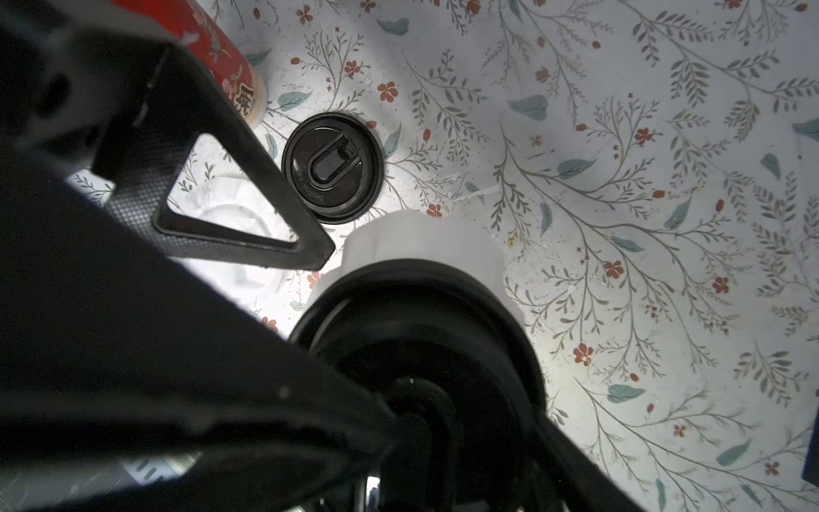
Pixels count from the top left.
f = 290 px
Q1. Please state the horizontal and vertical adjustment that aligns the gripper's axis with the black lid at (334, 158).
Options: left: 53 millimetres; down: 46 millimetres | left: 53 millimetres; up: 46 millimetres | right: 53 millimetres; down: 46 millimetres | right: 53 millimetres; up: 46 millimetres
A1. left: 53 millimetres; up: 46 millimetres

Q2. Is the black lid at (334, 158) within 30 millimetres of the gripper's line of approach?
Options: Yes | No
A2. No

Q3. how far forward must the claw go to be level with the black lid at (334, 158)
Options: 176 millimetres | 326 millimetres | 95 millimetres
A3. 176 millimetres

